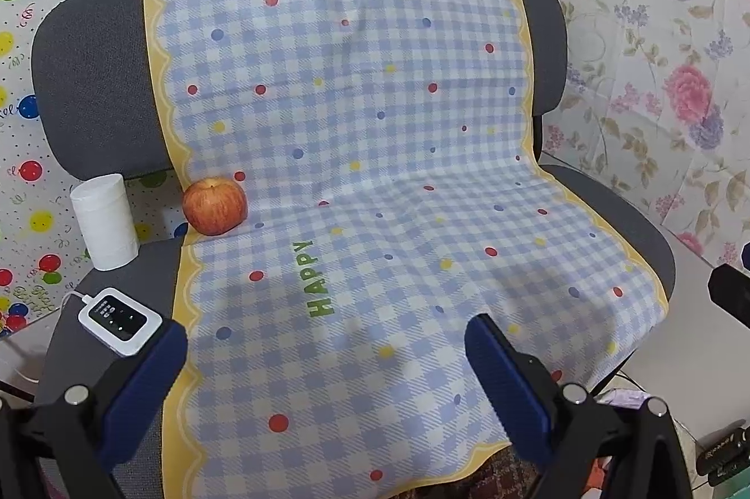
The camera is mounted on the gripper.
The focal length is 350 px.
breadth of the red apple at pixel <215, 204> (cm) = 7.9
Distance (the blue checked cloth at pixel <361, 87>, the red apple at pixel <215, 204>) (cm) = 24.2
less depth (the blue checked cloth at pixel <361, 87> vs the white paper roll at pixel <102, 211>) = white paper roll
